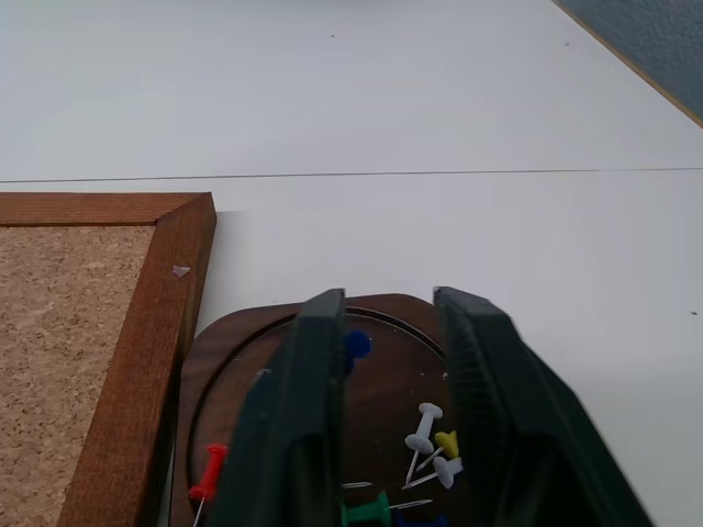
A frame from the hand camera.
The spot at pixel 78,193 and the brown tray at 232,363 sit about 10.3 cm from each other.
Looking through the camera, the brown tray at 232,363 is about 13.1 cm away.
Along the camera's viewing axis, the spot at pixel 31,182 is 18.1 cm out.
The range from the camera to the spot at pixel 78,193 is 17.2 cm.
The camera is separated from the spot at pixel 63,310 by 13.9 cm.
